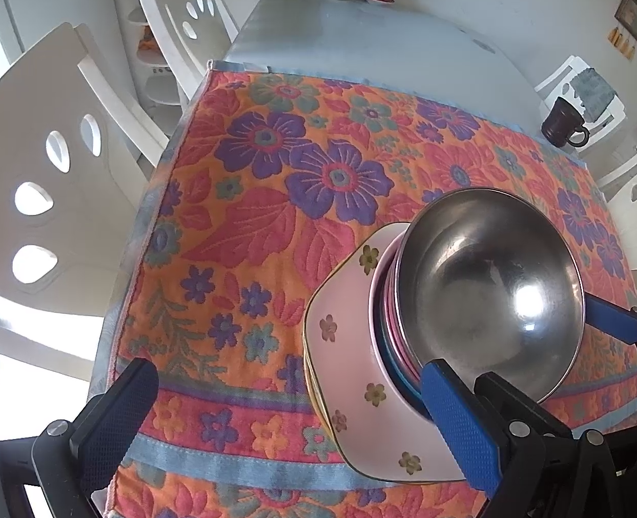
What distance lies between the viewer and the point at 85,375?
0.774 ft

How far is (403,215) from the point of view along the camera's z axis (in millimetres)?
308

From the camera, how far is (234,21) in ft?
2.05

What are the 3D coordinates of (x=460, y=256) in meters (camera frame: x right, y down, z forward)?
(0.083, -0.002, 0.169)

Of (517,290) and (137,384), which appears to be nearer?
(137,384)

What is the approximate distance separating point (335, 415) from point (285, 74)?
0.44 metres

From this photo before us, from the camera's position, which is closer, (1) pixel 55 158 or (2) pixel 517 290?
(2) pixel 517 290

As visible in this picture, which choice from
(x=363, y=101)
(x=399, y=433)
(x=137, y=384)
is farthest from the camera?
(x=363, y=101)

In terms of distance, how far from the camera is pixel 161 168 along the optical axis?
301 mm

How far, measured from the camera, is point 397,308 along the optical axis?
13.6cm

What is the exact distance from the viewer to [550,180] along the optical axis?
403 mm

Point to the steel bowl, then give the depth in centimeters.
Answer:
(490,287), 16.8 centimeters

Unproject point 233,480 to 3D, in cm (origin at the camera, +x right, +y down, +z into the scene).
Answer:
(-5.6, 15.8, 17.8)

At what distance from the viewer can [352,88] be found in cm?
40.9

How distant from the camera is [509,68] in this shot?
0.68m

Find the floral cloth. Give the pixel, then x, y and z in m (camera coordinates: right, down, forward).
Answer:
[268,214], at (-0.045, -0.041, 0.281)

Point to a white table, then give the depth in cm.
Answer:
(342, 34), 53.6 cm

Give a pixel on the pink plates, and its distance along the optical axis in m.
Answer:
[351, 379], 0.198 m

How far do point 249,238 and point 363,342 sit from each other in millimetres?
130

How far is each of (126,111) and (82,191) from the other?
14.1 centimetres

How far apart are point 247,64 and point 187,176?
0.25m
